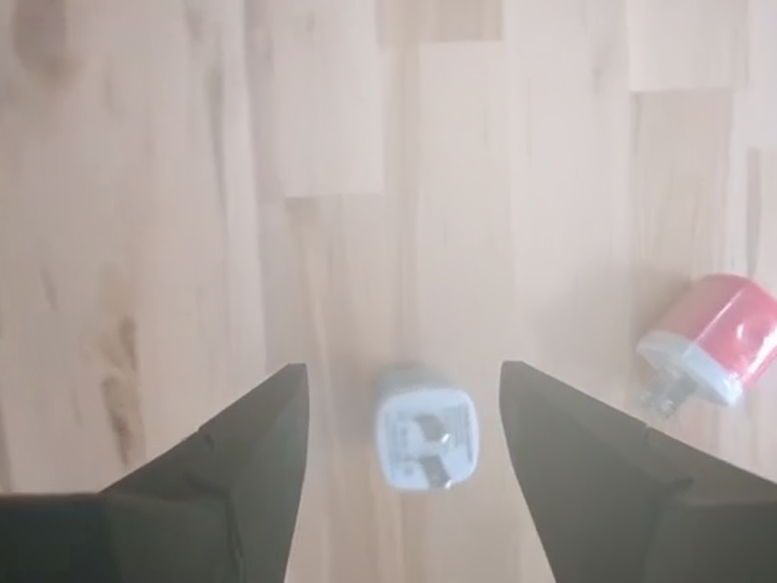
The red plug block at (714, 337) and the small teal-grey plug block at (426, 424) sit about 9.5 centimeters from each other.
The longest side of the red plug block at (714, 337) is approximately 5.2 centimeters.
